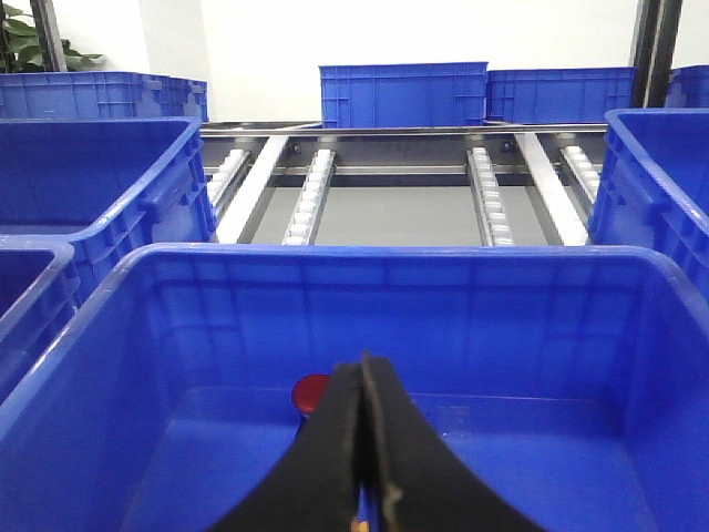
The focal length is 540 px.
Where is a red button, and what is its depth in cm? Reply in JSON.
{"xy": [308, 388], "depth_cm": 42.0}
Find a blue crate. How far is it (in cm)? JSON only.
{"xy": [444, 93], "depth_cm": 126.8}
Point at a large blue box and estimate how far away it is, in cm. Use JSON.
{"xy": [654, 191], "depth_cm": 51.8}
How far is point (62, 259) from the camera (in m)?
0.43
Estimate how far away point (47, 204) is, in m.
0.79
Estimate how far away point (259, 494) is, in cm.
7.0
